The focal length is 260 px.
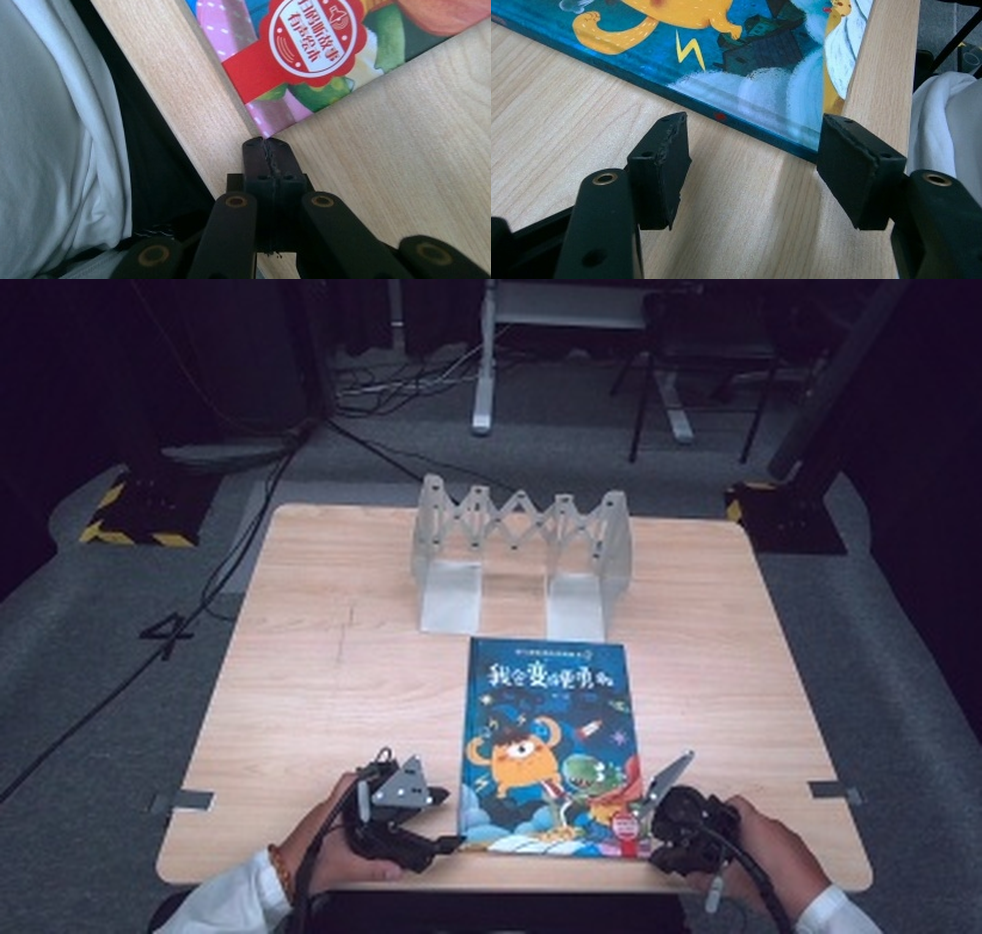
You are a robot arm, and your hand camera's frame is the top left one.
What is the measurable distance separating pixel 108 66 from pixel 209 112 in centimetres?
11.1

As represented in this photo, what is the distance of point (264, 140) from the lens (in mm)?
95

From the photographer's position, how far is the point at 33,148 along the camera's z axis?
0.145 metres

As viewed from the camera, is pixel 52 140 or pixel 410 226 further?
pixel 52 140

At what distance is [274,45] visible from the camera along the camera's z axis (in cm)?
8.9

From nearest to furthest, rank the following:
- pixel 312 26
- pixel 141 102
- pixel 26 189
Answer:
pixel 312 26, pixel 26 189, pixel 141 102

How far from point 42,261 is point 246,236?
0.180 m

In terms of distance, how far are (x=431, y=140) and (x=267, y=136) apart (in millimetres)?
72

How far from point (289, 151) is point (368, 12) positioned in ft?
0.172

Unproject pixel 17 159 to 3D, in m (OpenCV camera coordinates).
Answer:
(-0.123, 0.011, 0.137)

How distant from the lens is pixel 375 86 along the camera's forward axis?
0.338 ft

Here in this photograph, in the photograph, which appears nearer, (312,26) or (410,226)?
(312,26)

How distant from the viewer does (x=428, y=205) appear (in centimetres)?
10.8

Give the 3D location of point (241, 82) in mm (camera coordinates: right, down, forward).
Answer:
(-1, -20, 92)

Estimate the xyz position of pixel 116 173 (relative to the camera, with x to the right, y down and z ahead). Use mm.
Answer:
(-95, 25, 189)

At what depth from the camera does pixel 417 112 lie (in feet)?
0.339

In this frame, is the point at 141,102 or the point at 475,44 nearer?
the point at 475,44

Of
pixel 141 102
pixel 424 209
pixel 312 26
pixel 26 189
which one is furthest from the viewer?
pixel 141 102

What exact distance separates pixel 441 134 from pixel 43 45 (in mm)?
208

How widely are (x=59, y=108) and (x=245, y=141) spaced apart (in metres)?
0.126

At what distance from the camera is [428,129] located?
0.104 meters

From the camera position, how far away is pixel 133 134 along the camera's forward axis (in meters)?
0.188

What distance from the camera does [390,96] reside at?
0.103m
